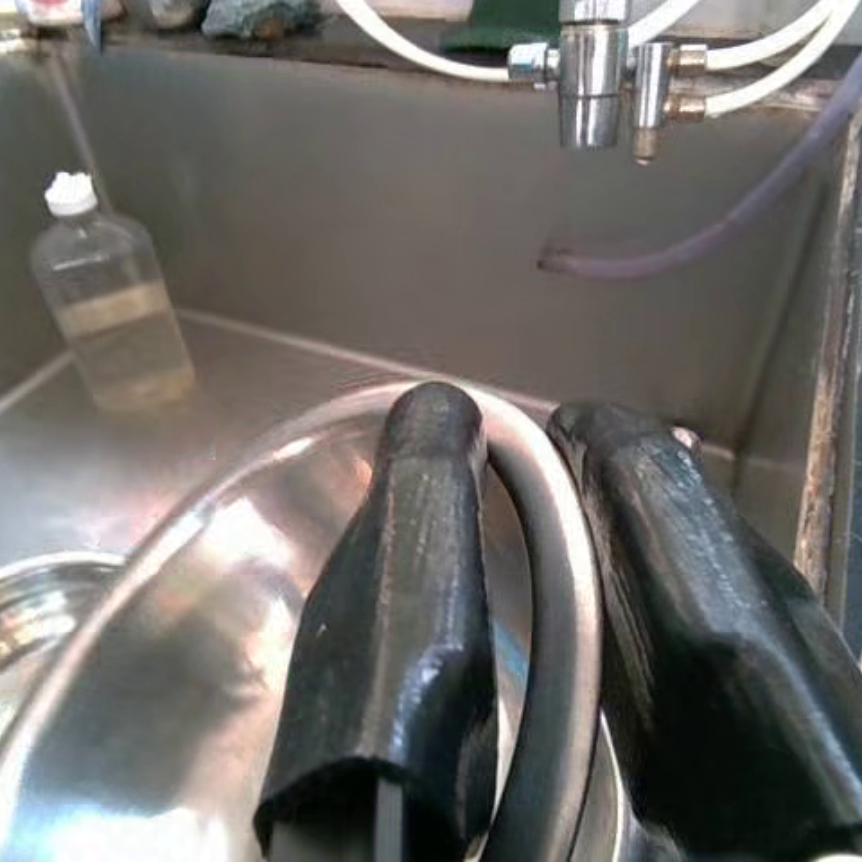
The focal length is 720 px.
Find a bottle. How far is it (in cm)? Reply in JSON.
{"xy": [96, 264], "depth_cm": 46.3}
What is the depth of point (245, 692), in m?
0.152
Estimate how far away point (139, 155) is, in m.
0.521
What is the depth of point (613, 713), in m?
0.071
